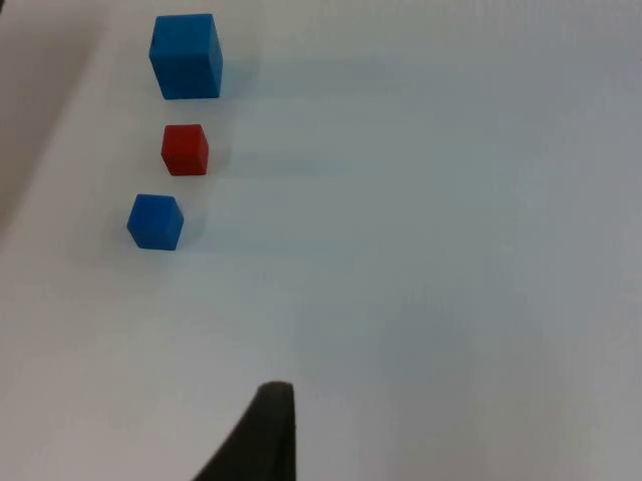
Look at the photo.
the red block at (186, 149) width estimate:
3.7 cm
the red block at (186, 149) z-depth:
47.8 cm
breadth of the small blue block at (154, 224):
4.2 cm
